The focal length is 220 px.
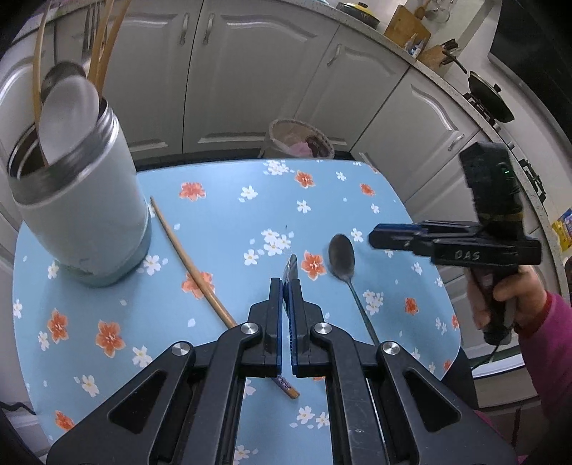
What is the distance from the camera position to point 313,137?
0.88 meters

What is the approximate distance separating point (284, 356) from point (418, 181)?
3.317ft

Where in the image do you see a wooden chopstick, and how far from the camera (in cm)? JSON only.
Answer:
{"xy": [190, 268], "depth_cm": 18.3}

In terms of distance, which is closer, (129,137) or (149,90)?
(149,90)

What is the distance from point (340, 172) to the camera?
0.33 m

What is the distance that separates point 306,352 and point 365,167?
1.222 ft

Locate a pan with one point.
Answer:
(490, 100)

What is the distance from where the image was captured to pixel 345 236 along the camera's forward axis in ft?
0.84

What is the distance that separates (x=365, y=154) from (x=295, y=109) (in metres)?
0.52

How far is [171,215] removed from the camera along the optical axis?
203 millimetres

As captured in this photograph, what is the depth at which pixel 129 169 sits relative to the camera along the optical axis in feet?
0.39

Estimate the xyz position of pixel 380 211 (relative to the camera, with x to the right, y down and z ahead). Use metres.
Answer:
(0.153, -0.035, 0.321)

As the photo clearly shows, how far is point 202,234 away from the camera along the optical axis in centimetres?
20.5

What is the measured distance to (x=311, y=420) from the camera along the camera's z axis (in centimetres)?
14.7

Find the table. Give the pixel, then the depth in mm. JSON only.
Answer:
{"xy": [222, 222], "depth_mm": 219}

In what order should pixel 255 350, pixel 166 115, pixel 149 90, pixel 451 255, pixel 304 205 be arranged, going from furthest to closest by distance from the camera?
pixel 166 115 > pixel 149 90 > pixel 304 205 > pixel 451 255 > pixel 255 350

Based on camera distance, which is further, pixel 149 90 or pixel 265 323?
pixel 149 90

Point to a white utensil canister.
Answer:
[79, 200]

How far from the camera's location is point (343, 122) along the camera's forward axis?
3.201 feet

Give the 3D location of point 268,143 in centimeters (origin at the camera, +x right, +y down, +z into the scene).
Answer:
(-5.2, -32.5, 74.7)

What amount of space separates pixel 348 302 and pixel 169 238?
194 mm

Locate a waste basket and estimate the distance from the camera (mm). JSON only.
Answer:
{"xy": [300, 140], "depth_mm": 884}
